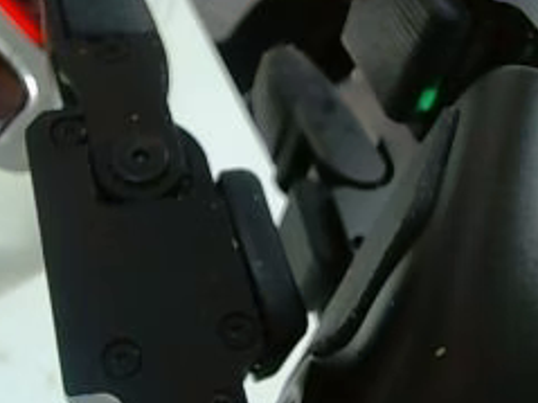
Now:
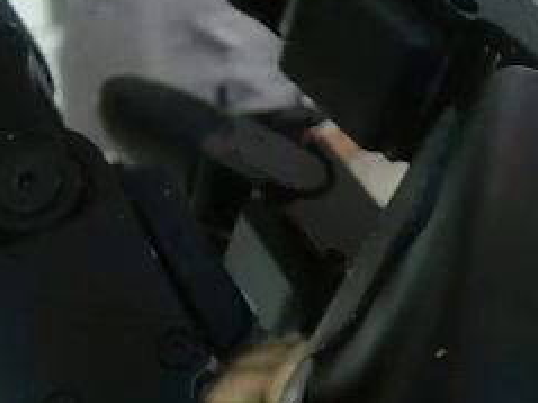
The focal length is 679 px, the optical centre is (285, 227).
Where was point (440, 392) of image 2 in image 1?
on the gripper
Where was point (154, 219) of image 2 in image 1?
on the gripper
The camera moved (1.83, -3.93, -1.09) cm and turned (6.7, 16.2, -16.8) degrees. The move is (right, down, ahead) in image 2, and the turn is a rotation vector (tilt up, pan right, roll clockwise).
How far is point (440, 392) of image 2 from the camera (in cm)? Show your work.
In image 1: it moves with the camera, so can't triangulate
Depth by eye ≈ 5.6 cm
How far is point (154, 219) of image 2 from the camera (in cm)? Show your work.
In image 1: it moves with the camera, so can't triangulate
Depth by eye ≈ 8.1 cm
